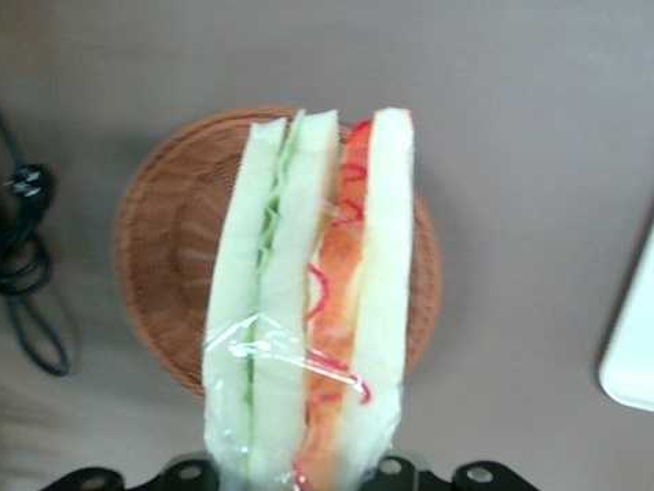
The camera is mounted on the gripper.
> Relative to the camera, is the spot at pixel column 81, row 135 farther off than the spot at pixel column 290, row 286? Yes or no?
Yes
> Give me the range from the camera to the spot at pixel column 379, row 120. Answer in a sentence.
It's 6.1 inches away.
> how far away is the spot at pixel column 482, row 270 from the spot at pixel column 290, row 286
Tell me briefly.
15.7 inches
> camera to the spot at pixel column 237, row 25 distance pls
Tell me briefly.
Roughly 18.6 inches from the viewpoint.
